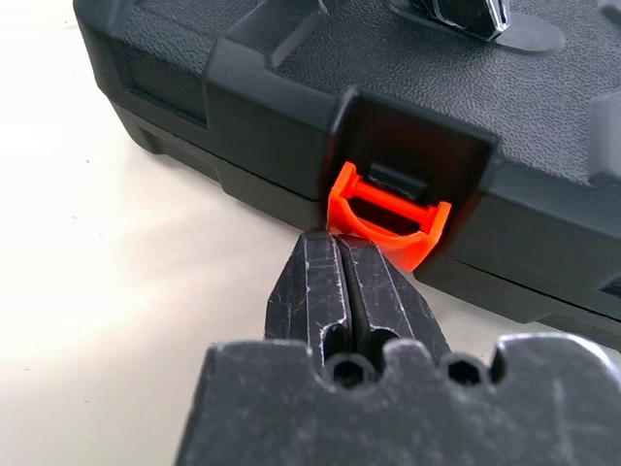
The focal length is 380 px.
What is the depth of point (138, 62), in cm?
10.7
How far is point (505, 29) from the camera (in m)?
0.111
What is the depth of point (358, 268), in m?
0.073
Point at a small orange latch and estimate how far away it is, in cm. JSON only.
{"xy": [406, 251], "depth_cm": 9.0}
